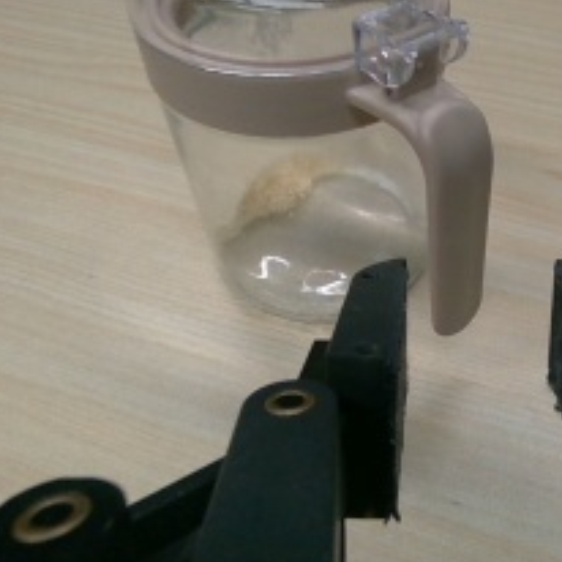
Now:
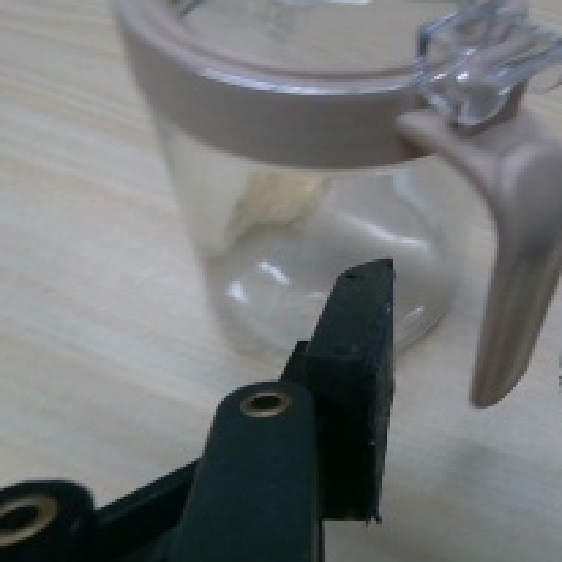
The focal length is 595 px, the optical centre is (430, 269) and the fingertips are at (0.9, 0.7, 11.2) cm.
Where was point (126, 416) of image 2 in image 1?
[160, 368]
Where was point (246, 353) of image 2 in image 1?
[252, 315]
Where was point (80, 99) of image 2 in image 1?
[107, 126]
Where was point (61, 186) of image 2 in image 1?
[95, 196]
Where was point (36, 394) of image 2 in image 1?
[85, 356]
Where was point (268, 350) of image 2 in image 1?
[270, 312]
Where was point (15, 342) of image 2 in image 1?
[65, 317]
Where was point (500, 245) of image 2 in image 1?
[427, 184]
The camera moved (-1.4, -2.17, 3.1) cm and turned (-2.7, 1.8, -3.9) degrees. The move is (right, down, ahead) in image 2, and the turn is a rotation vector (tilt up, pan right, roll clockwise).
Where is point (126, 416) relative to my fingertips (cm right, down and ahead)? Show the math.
Match in image 1: (160, 368)
Lens distortion: small
With the camera's turn undone = (160, 368) rotated by (2.7, -1.8, 3.9) degrees = (134, 321)
Shift in y = 321 − 416 = -95 px
Pixels from centre = 321 − 269 = 52 px
Depth = (focal length × move down − pixels from centre × move ahead) ÷ shift = (595 × (-2.17) − 52 × 3.1) ÷ (-95) = (-1291.15 − 161.2) ÷ (-95) = -1452.35 ÷ (-95) = 15.3 cm
Right of the camera = (x − centre x) × depth ÷ focal length = (126 − 430) × 15.3 ÷ 595 = -7.8 cm
Down from the camera = (y − centre y) × depth ÷ focal length = (416 − 269) × 15.3 ÷ 595 = 3.8 cm
Offset = (right, down, depth) − fingertips = (-7.8, 3.8, 15.3) − (0.9, 0.7, 11.2) = (-8.7, 3.1, 4.1) cm
Is that point where the fingertips would close? no
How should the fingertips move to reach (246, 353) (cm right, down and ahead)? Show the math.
Match in image 1: (252, 315)
Lens distortion: small
With the camera's turn undone = (252, 315) rotated by (2.7, -1.8, 3.9) degrees = (230, 274)
Shift in y = 274 − 353 = -79 px
Pixels from centre = 274 − 269 = 5 px
Depth = (focal length × move down − pixels from centre × move ahead) ÷ shift = (595 × (-2.17) − 5 × 3.1) ÷ (-79) = (-1291.15 − 15.5) ÷ (-79) = -1306.65 ÷ (-79) = 16.5 cm
Right of the camera = (x − centre x) × depth ÷ focal length = (246 − 430) × 16.5 ÷ 595 = -5.1 cm
Down from the camera = (y − centre y) × depth ÷ focal length = (353 − 269) × 16.5 ÷ 595 = 2.3 cm
Offset = (right, down, depth) − fingertips = (-5.1, 2.3, 16.5) − (0.9, 0.7, 11.2) = (-6.0, 1.6, 5.3) cm
Is that point where the fingertips would close? no
